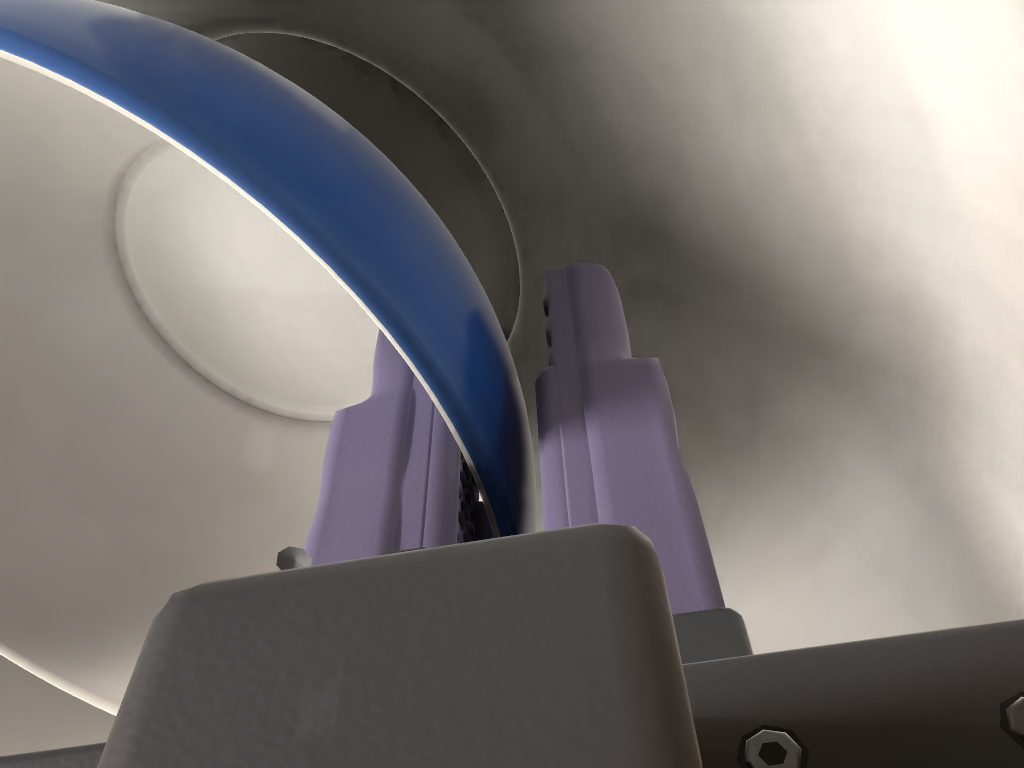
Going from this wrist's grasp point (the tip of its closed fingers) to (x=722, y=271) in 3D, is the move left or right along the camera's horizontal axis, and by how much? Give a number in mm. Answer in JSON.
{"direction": "right", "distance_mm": 35}

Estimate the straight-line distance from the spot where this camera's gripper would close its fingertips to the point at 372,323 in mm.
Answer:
44

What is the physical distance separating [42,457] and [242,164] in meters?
0.14

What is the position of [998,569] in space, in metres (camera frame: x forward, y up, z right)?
(0.120, -0.024, 0.062)

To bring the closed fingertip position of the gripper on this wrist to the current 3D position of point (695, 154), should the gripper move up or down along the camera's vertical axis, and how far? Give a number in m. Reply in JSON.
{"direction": "up", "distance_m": 0.029}

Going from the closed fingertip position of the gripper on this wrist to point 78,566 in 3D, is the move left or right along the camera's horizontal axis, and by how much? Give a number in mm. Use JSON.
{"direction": "left", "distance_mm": 96}

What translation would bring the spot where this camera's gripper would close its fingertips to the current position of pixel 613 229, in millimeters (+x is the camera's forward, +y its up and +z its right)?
(13, 22, 19)

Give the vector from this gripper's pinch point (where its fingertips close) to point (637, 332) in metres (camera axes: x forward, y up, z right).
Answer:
(0.023, 0.004, 0.024)

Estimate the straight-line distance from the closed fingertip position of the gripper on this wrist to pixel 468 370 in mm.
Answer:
41

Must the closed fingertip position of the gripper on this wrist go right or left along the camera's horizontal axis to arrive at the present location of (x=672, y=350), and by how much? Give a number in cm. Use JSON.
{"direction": "right", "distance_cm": 3.0}

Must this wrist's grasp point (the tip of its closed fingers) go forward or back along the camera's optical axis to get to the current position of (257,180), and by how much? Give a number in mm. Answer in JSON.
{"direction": "back", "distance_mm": 57}

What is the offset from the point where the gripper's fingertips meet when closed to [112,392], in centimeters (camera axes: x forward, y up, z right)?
(5.4, -0.8, -9.0)

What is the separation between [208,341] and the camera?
210mm

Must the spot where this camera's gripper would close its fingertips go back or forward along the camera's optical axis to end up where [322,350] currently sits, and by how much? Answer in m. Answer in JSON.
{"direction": "forward", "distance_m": 0.042}

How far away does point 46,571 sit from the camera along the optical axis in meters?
0.21

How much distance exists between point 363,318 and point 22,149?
0.228ft

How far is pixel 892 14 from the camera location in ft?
0.30

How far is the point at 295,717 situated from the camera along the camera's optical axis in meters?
0.05

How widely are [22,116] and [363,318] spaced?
0.230 feet

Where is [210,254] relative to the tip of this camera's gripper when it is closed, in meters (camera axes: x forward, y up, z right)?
(0.035, 0.021, -0.062)
